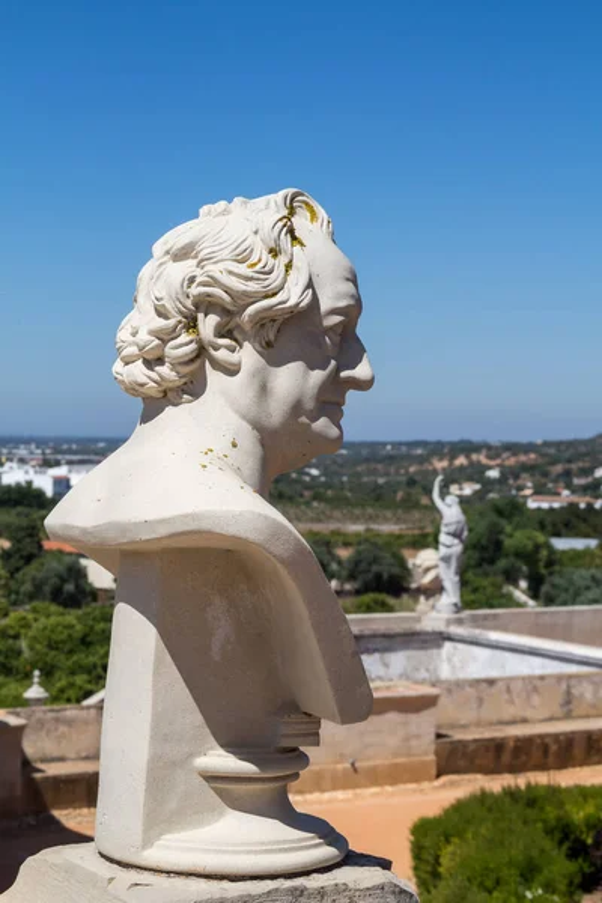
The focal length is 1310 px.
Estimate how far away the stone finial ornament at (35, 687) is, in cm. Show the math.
Endpoints: (36, 668), (36, 705)
Actual span ≈ 33.6 cm
Apparent span = 705 - 668 = 37 px
Distance = focal length · actual span / apparent span = 1310 · 33.6 / 37 = 1189.6 cm
